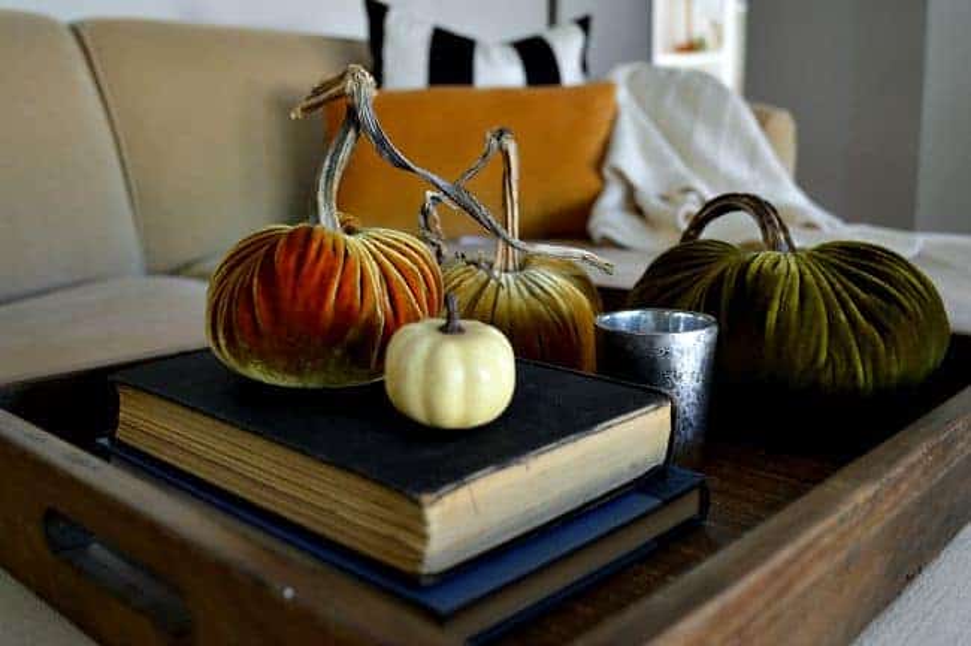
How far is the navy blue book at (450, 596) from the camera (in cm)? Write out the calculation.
Edge pixels: (114, 457), (707, 483)
Actual size ≈ 26.0 cm
Size in pixels = √((707 - 114)² + (483 - 457)²) = 594 px
Focal length ≈ 960 px
Depth = focal length · actual size / size in pixels = 960 · 26.0 / 594 = 42.0 cm
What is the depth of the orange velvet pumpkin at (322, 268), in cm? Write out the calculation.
Edge pixels: (374, 82), (226, 366)
Actual size ≈ 17.1 cm
Size in pixels = √((374 - 226)² + (366 - 82)²) = 320 px
Depth = focal length · actual size / size in pixels = 960 · 17.1 / 320 = 51.3 cm
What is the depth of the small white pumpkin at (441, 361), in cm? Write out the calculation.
Edge pixels: (449, 292), (449, 429)
Actual size ≈ 6.3 cm
Size in pixels = 429 - 292 = 137 px
Depth = focal length · actual size / size in pixels = 960 · 6.3 / 137 = 44.1 cm
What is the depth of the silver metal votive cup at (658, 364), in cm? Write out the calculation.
Edge pixels: (679, 310), (680, 461)
Actual size ≈ 9.3 cm
Size in pixels = √((680 - 679)² + (461 - 310)²) = 151 px
Depth = focal length · actual size / size in pixels = 960 · 9.3 / 151 = 59.1 cm
